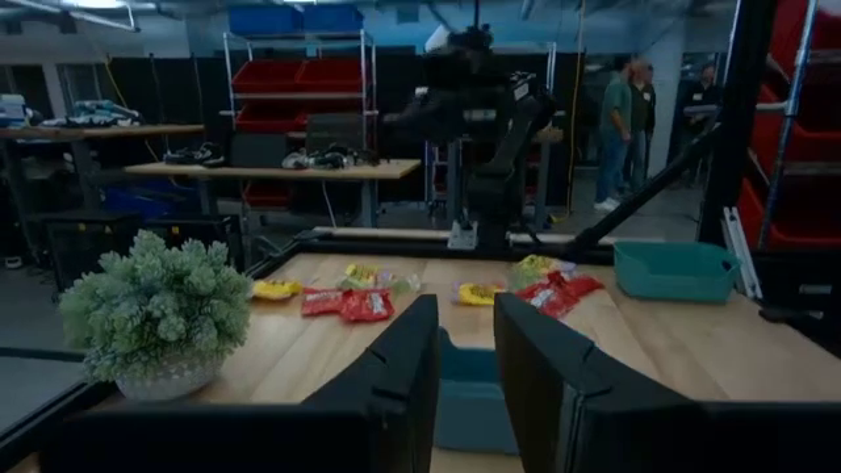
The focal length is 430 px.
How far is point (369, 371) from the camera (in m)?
0.067
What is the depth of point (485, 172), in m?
0.720
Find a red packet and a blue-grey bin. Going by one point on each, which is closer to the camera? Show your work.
Red packet: at (365, 308), depth ≈ 56.0 cm
Blue-grey bin: at (471, 418), depth ≈ 32.0 cm
Depths: 32.0 < 56.0
Closer to the camera: blue-grey bin
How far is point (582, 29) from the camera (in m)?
3.977
